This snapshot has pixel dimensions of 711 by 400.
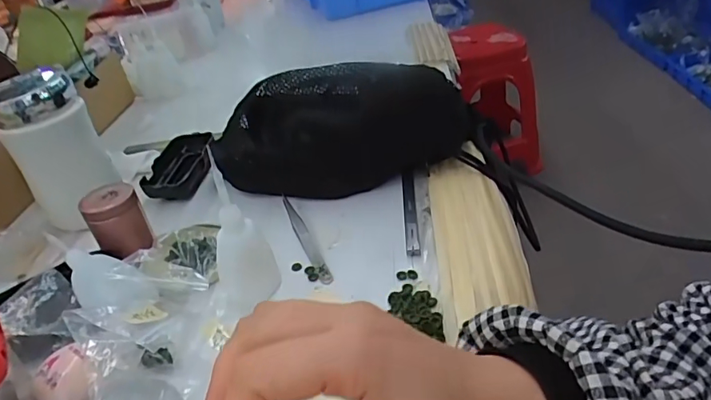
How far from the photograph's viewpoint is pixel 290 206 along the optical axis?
0.48 meters

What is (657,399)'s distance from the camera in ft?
0.74

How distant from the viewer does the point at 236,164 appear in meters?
0.49

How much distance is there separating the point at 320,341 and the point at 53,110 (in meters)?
0.39

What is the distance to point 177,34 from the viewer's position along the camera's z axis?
3.085 feet

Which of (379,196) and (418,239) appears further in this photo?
(379,196)

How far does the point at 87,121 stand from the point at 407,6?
2.507ft

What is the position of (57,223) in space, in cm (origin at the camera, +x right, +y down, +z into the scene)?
(-29.3, 2.3, 49.5)

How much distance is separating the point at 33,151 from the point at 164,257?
155mm

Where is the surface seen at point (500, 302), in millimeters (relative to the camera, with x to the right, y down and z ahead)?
(101, 71, 350)

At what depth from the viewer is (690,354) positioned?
0.29 m

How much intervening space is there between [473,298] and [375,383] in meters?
0.19

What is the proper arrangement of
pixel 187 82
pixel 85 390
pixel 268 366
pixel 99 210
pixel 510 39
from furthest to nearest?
pixel 510 39 > pixel 187 82 > pixel 99 210 > pixel 85 390 > pixel 268 366

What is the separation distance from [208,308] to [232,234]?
2.89 inches

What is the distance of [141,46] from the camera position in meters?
0.77

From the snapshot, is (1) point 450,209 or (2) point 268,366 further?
(1) point 450,209

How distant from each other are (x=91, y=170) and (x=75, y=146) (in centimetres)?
2.9

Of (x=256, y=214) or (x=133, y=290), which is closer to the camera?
(x=133, y=290)

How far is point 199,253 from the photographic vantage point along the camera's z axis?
16.38 inches

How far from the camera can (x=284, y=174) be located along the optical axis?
0.49 meters

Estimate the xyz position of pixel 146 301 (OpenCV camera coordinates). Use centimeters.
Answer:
(-15.4, 7.5, 37.1)

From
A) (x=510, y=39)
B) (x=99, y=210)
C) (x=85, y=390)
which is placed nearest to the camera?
(x=85, y=390)

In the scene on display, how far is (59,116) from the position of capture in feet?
1.48
